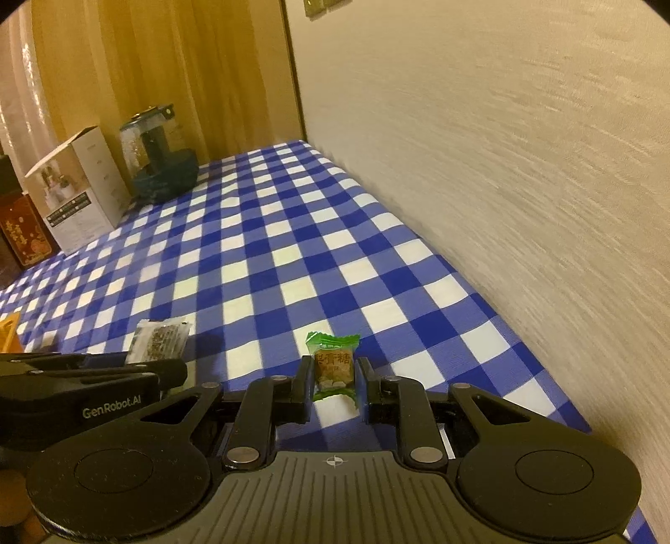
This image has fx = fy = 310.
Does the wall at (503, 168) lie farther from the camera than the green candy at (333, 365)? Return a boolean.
True
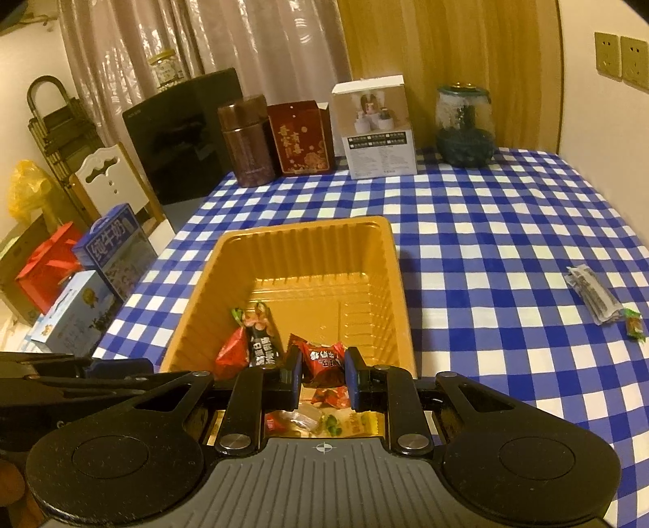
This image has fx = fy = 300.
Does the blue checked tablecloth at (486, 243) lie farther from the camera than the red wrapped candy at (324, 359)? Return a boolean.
True
